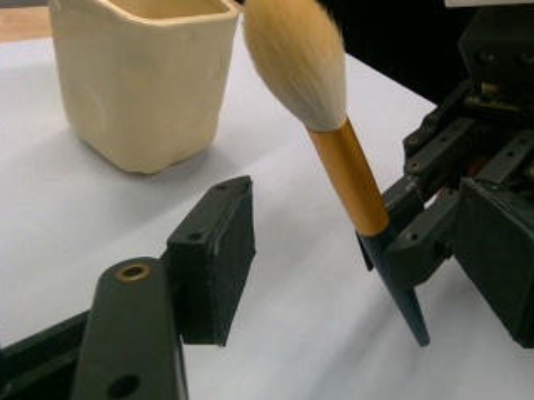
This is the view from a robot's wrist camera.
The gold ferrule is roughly 1.2 centimetres across.
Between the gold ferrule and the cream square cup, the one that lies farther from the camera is the cream square cup.
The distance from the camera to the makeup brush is 7.5 centimetres.
